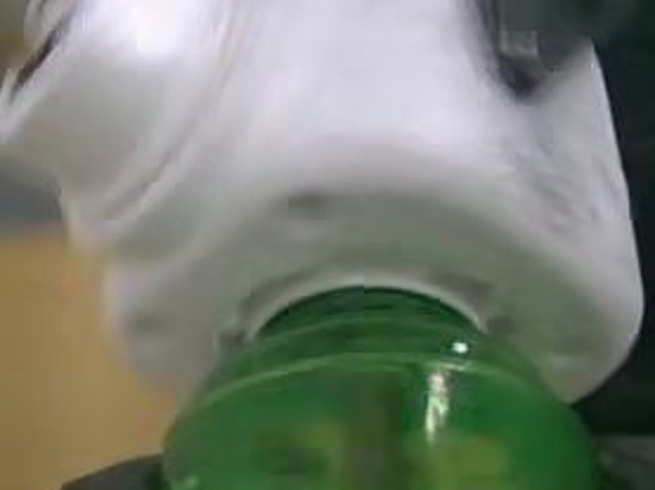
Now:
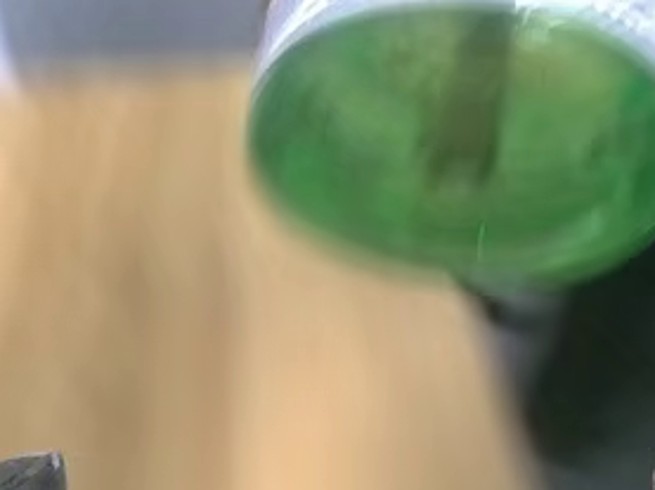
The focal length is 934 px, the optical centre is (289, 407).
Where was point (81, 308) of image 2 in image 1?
out of view
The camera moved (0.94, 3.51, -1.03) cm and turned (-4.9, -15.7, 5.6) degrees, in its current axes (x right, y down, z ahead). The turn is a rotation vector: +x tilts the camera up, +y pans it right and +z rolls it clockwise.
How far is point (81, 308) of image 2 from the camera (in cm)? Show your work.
Same point in image 1: out of view, so can't triangulate
Estimated depth ≈ 43.4 cm
